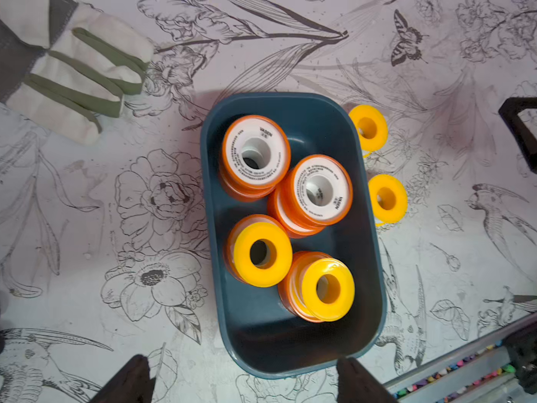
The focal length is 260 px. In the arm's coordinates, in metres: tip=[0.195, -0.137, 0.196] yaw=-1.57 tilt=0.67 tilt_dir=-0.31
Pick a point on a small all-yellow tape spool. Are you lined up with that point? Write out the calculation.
Small all-yellow tape spool: pixel (327, 283)
Where the gripper would land if it went straight down: (205, 306)
Error right in the image ≈ 0.123 m
Error up in the image ≈ 0.023 m
Image right, in the arm's axes = (cos(yaw), sin(yaw)) = (cos(-1.57), sin(-1.57)) = (0.001, -1.000)
Image up, in the arm's axes = (-sin(yaw), cos(yaw)) = (1.000, 0.001)
Move = error right · image right + error up · image up = 0.123 · (0.001, -1.000) + 0.023 · (1.000, 0.001) = (0.023, -0.123) m
Target = tip + move = (0.195, -0.137) + (0.023, -0.123) = (0.218, -0.260) m
Length of the move = √(0.023² + (-0.123)²) = 0.125 m
Lined up (within 0.02 m)? 0.125 ≥ 0.02, so no
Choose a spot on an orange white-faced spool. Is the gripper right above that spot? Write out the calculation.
Orange white-faced spool: pixel (256, 149)
Where the gripper would land if it went straight down: (205, 306)
Error right in the image ≈ 0.048 m
Error up in the image ≈ 0.157 m
Image right, in the arm's axes = (cos(yaw), sin(yaw)) = (cos(-1.57), sin(-1.57)) = (0.001, -1.000)
Image up, in the arm's axes = (-sin(yaw), cos(yaw)) = (1.000, 0.001)
Move = error right · image right + error up · image up = 0.048 · (0.001, -1.000) + 0.157 · (1.000, 0.001) = (0.157, -0.048) m
Target = tip + move = (0.195, -0.137) + (0.157, -0.048) = (0.352, -0.185) m
Length of the move = √(0.157² + (-0.048)²) = 0.164 m
Lined up (within 0.02 m)? 0.164 ≥ 0.02, so no
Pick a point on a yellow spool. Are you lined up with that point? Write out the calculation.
Yellow spool: pixel (389, 196)
Where the gripper would land if it went straight down: (205, 306)
Error right in the image ≈ 0.226 m
Error up in the image ≈ 0.121 m
Image right, in the arm's axes = (cos(yaw), sin(yaw)) = (cos(-1.57), sin(-1.57)) = (0.001, -1.000)
Image up, in the arm's axes = (-sin(yaw), cos(yaw)) = (1.000, 0.001)
Move = error right · image right + error up · image up = 0.226 · (0.001, -1.000) + 0.121 · (1.000, 0.001) = (0.121, -0.226) m
Target = tip + move = (0.195, -0.137) + (0.121, -0.226) = (0.316, -0.363) m
Length of the move = √(0.121² + (-0.226)²) = 0.256 m
Lined up (within 0.02 m)? 0.256 ≥ 0.02, so no
